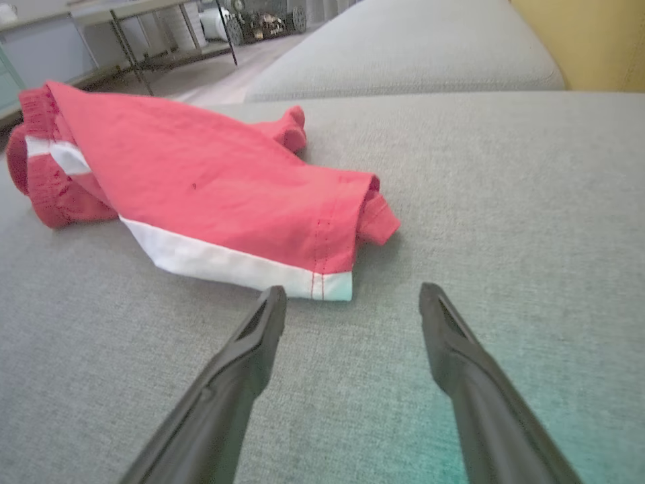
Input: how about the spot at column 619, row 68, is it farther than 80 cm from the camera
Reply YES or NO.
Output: NO
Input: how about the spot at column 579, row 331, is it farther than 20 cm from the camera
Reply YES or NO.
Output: NO
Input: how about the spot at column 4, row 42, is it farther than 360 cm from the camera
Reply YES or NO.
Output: NO
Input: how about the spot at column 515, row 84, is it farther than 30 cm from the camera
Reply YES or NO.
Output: YES
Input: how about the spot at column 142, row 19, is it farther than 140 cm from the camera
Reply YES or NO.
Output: YES
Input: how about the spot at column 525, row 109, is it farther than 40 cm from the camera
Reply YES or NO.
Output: NO
